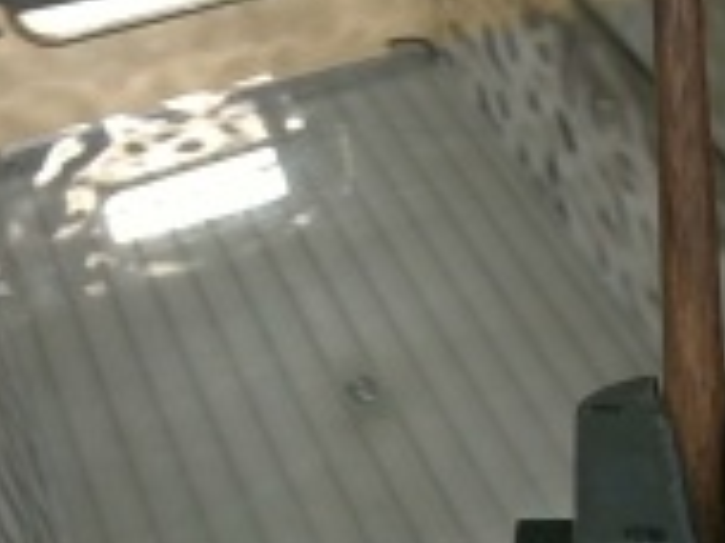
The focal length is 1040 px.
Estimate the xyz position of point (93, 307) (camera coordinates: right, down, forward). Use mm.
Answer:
(-67, 10, 292)

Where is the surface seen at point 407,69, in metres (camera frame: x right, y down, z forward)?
(0.016, -0.065, 0.349)

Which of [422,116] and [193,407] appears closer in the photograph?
[193,407]

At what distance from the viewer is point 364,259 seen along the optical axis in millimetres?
294

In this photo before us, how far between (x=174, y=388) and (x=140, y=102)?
4.25 inches

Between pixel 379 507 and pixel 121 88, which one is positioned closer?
pixel 379 507

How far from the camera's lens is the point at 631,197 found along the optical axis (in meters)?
0.250

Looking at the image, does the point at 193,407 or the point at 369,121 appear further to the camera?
the point at 369,121

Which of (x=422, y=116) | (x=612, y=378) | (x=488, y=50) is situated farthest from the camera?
(x=422, y=116)

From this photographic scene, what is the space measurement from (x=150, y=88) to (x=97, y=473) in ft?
0.434

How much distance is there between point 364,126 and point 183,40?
5.8cm

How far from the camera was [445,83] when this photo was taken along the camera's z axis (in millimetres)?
343

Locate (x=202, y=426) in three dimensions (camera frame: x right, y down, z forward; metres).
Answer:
(-0.037, 0.038, 0.262)

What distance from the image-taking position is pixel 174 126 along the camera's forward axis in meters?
0.338

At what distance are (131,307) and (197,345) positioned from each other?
0.023m

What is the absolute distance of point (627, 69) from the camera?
9.17 inches

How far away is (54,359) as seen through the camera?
0.921ft

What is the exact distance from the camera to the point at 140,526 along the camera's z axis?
0.246 meters

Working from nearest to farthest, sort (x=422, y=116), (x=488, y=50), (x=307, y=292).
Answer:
(x=307, y=292) → (x=488, y=50) → (x=422, y=116)

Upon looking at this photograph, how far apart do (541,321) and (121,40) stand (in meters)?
0.150

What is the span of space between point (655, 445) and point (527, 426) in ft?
0.535

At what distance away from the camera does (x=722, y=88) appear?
0.261 m

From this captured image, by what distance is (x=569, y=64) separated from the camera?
0.852 feet
